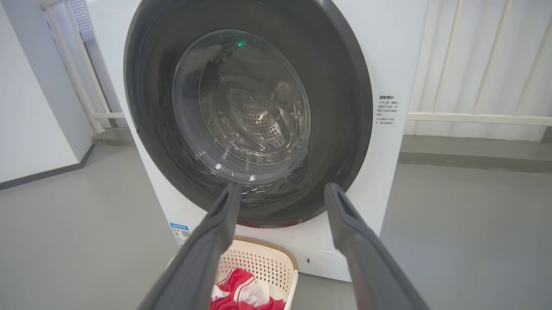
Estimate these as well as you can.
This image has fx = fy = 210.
line length the spot at pixel column 355, row 112 to the spot at pixel column 105, row 167 (m) ... 1.537
Euclidean the spot at pixel column 84, row 32–the spot at pixel column 103, row 256 (m) ... 1.443
direct distance the spot at pixel column 280, row 128–the spot at pixel column 184, row 297 (m) ... 0.396
